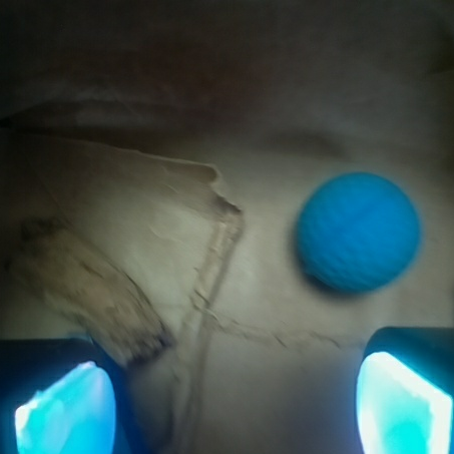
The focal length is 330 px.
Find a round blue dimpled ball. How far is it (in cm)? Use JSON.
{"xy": [360, 231], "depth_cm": 9.9}
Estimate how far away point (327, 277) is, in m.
0.106
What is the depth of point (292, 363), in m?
0.120
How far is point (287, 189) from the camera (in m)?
0.130
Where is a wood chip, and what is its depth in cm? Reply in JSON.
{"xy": [89, 287], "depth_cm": 9.9}
